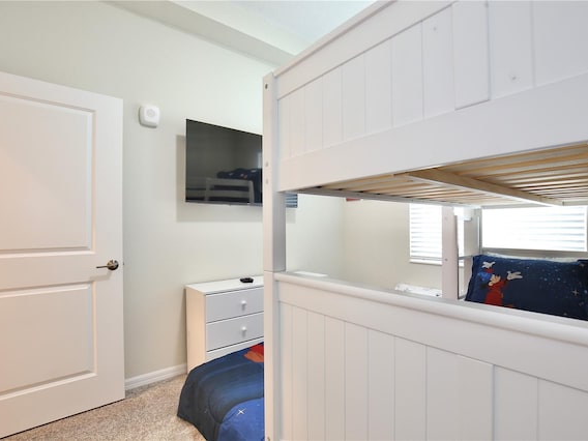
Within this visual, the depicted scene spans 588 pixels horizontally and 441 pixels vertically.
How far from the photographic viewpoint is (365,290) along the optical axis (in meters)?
0.84

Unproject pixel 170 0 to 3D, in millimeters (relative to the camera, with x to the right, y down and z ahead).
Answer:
(-887, -1579, 2312)

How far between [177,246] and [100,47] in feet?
5.12

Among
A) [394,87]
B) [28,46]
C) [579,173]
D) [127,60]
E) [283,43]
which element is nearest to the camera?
[394,87]

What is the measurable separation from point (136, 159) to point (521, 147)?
2507 mm

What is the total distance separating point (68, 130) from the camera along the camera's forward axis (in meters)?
2.04

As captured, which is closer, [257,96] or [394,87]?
[394,87]

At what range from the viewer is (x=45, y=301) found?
1.97 metres

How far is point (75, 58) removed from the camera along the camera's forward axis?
2.22m

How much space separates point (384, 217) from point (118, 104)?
2745 mm

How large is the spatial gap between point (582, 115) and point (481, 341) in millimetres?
417

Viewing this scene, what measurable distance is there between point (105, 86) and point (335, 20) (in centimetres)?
199

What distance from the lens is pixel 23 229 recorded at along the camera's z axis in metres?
1.91

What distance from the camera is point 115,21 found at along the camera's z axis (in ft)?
7.79

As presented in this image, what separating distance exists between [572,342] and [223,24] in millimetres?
2928

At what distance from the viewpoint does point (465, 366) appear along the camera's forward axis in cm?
64

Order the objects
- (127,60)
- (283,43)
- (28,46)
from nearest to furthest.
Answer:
(28,46), (127,60), (283,43)

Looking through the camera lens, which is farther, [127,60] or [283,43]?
[283,43]

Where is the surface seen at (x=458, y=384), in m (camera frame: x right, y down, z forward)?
(0.34, 0.34, 0.65)

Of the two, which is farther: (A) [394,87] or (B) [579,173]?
(B) [579,173]

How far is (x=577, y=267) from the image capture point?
4.71ft

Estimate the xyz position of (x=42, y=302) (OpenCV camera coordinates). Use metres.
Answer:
(-1.52, 0.50, 1.96)

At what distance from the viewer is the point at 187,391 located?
5.95 ft
